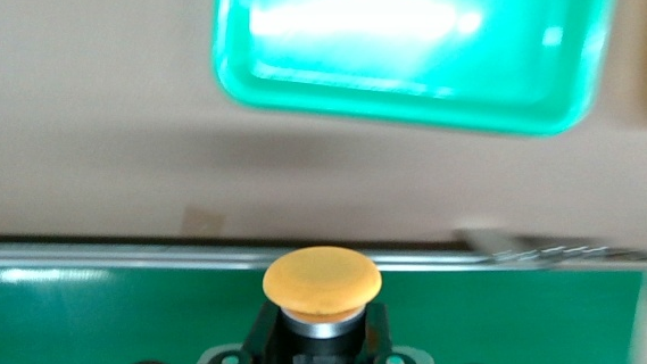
Since the yellow-capped button won't move, the tray seen at column 432, row 9 must go to the left in the image to meet it.
Toward the tray seen at column 432, row 9, the yellow-capped button must move in the image in this vertical direction: up.
With the tray seen at column 432, row 9 as reference, camera depth of the yellow-capped button: closer.
